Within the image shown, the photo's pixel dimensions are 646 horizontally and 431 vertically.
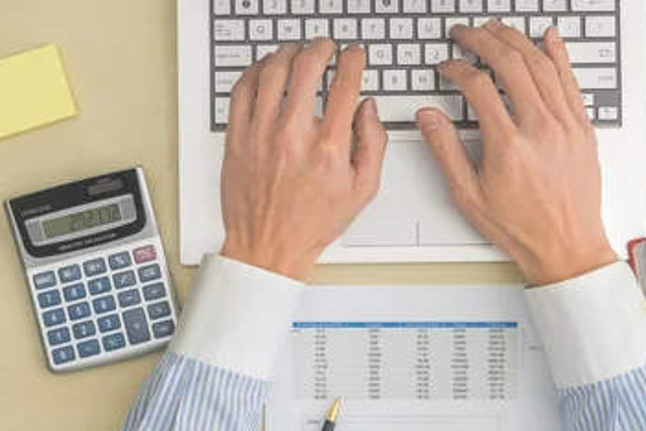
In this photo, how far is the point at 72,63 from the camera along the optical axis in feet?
2.66

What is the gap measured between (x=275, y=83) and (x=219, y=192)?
0.11m

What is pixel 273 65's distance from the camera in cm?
77

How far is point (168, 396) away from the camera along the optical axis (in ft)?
2.42

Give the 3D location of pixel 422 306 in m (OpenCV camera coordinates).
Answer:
(0.08, 0.08, 0.83)

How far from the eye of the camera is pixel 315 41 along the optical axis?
78 cm

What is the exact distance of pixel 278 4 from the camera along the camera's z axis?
2.61 feet

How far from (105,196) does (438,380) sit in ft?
1.06

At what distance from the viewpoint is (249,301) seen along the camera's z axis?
751 millimetres

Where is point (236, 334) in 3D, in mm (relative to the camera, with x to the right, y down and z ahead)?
(-68, 93, 743)

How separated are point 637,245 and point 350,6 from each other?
0.32 m

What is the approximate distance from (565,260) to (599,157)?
0.10 metres

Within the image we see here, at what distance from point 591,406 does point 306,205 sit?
27 cm

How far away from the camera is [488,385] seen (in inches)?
32.7

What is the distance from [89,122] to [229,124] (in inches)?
5.0

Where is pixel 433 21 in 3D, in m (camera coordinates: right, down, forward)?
(0.09, -0.16, 0.81)

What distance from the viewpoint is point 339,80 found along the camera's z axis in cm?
78

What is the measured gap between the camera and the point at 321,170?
30.3 inches
